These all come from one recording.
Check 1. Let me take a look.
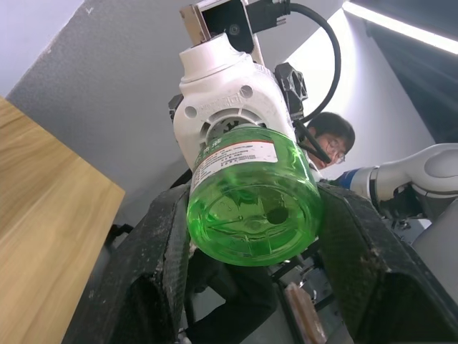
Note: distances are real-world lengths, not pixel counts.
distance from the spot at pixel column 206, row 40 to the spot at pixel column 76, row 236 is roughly 34.5 centimetres
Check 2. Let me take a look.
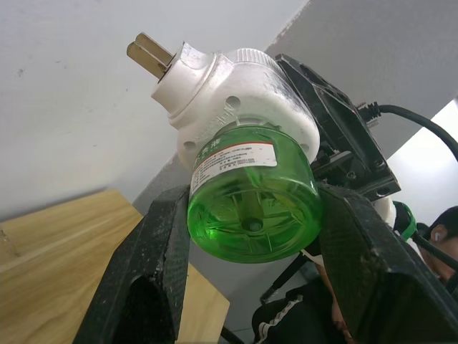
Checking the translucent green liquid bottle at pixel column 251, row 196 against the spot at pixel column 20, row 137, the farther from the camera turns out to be the spot at pixel column 20, row 137.
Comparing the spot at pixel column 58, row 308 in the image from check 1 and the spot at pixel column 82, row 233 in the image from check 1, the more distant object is the spot at pixel column 82, row 233 in the image from check 1.
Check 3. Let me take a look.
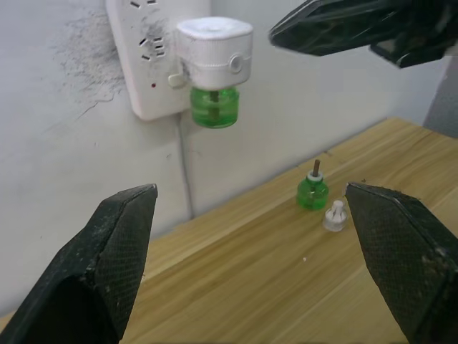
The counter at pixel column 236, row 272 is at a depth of 34.1 centimetres.
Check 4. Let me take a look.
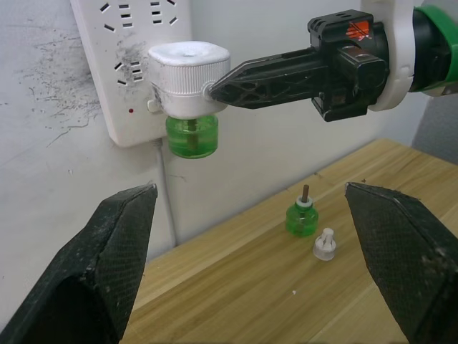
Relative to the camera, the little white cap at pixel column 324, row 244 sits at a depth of 36.5 centimetres.
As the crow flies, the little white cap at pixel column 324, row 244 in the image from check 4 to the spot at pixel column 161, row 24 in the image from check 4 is 31.2 centimetres.
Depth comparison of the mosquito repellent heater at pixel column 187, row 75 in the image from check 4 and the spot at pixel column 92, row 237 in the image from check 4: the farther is the mosquito repellent heater at pixel column 187, row 75 in the image from check 4.
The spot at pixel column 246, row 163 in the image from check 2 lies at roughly 8.2 centimetres from the camera.
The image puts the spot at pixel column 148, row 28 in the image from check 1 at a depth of 66.4 centimetres.
